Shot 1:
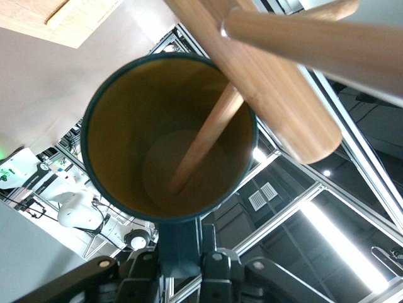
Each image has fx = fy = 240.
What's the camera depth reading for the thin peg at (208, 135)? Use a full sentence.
From the lens, the thin peg at (208, 135) is about 107 millimeters away.
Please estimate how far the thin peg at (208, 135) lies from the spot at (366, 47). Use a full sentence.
Measured point to point, the thin peg at (208, 135) and the spot at (366, 47) are 70 millimeters apart.
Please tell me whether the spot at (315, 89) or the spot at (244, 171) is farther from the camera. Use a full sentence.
Of the spot at (315, 89) and the spot at (244, 171), the more remote from the camera is the spot at (315, 89).
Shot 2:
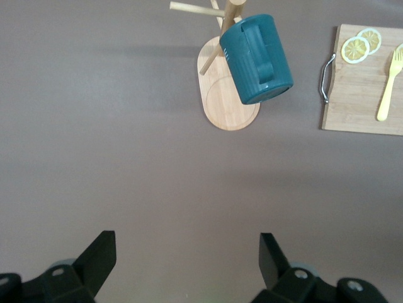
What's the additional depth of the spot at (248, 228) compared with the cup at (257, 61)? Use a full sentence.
Behind the cup at (257, 61), at a greater camera distance, sits the spot at (248, 228), by 346 millimeters.
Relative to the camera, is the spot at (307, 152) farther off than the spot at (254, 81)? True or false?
True
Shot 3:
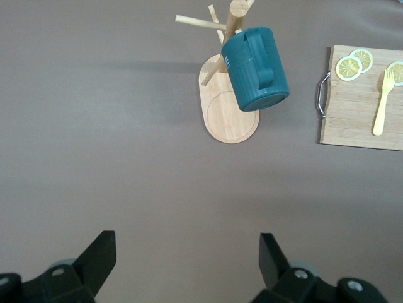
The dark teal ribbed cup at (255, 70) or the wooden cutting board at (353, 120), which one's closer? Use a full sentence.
In the depth comparison of the wooden cutting board at (353, 120) and the dark teal ribbed cup at (255, 70), the closer one is the dark teal ribbed cup.
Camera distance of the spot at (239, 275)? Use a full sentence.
The range from the camera to the spot at (239, 275) is 641 millimeters.
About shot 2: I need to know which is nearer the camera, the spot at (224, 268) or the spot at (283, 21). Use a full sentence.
The spot at (224, 268) and the spot at (283, 21) differ in depth, and the closer of them is the spot at (283, 21).
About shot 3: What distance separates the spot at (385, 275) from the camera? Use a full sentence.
The camera sees the spot at (385, 275) at a depth of 640 millimeters.
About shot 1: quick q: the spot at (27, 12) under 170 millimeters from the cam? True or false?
False
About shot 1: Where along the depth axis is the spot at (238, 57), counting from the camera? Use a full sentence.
Judging by eye, the spot at (238, 57) is 90 millimeters from the camera.
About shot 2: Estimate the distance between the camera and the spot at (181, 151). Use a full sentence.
The photo places the spot at (181, 151) at a depth of 615 millimeters.
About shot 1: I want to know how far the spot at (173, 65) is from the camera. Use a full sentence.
Along the camera's viewing axis, the spot at (173, 65) is 104 millimeters out.
